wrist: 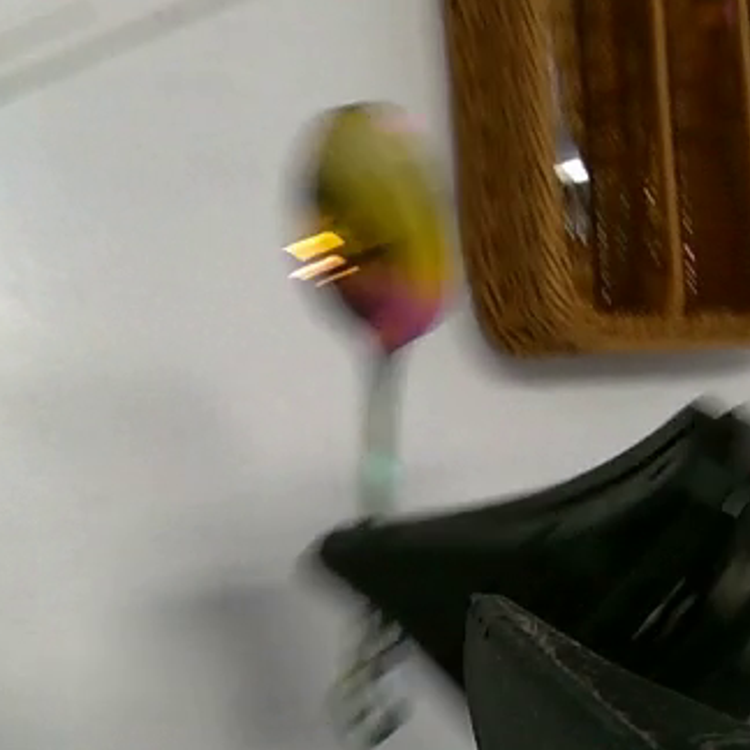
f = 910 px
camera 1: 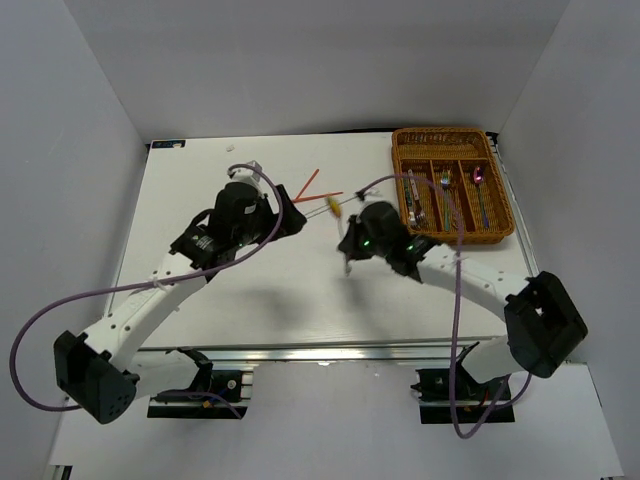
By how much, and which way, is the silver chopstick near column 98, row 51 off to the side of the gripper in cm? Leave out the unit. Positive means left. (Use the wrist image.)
5.6

